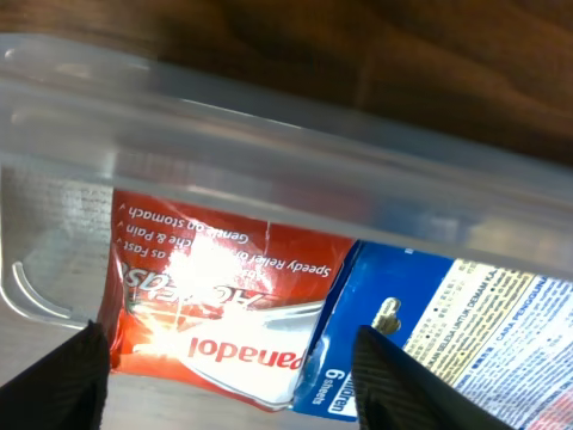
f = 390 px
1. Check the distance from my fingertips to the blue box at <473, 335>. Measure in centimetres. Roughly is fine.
Estimated at 9 cm.
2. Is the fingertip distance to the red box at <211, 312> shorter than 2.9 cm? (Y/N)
Y
